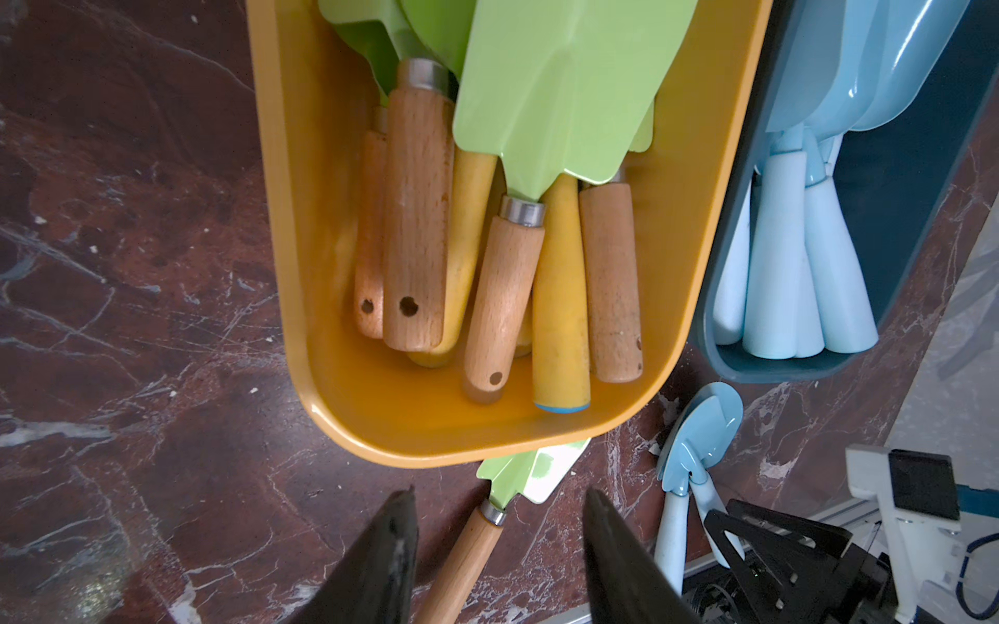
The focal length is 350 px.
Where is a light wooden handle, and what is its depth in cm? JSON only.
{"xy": [605, 202], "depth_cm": 14.7}
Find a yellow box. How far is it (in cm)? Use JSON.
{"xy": [393, 410], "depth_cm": 14.6}
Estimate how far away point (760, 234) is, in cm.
19.4
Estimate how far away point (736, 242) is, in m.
0.191
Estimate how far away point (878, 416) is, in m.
0.422
